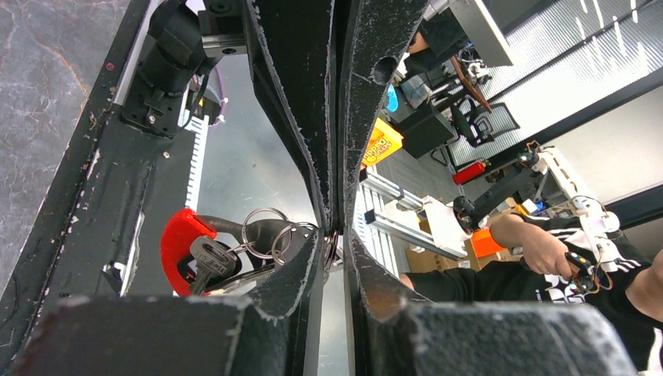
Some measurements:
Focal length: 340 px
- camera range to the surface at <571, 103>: 3608 mm.
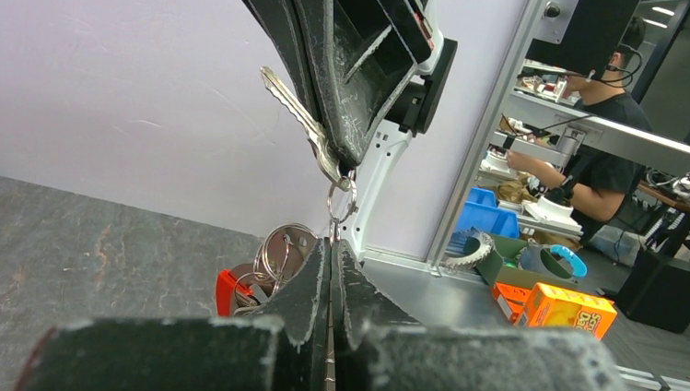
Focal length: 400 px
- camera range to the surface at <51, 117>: 788 mm.
